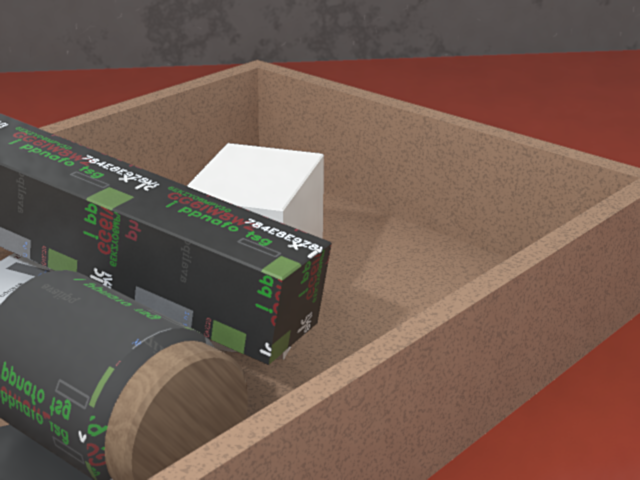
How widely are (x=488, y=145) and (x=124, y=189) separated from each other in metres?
0.233

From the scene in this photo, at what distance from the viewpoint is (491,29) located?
1034mm

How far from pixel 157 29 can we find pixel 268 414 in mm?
649

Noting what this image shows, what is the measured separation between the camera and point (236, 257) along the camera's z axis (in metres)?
0.472

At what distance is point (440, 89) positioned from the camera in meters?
0.954

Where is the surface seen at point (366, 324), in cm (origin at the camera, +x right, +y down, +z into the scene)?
(2.4, 4.4, 59.7)

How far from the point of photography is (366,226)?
0.705 m

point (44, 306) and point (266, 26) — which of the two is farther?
point (266, 26)

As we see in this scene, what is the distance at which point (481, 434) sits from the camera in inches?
20.23

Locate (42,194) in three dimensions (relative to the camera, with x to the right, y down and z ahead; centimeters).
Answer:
(-12.4, -2.0, 51.0)

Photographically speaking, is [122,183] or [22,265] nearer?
[122,183]

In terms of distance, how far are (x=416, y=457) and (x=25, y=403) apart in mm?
160

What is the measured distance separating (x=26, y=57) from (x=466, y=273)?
1.650 ft

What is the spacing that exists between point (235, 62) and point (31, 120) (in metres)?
0.209

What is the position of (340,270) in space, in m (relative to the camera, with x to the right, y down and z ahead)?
(0.012, 0.017, 0.652)

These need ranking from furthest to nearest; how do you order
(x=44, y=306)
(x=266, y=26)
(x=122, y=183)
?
(x=266, y=26)
(x=122, y=183)
(x=44, y=306)

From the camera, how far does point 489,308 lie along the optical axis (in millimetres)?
483

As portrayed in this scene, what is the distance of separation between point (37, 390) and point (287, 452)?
0.111 m

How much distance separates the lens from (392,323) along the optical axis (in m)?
0.599

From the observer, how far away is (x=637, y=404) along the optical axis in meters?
0.539

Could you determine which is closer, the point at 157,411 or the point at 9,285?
the point at 157,411

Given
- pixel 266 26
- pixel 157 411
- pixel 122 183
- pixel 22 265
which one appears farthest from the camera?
pixel 266 26

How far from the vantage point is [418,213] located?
704mm
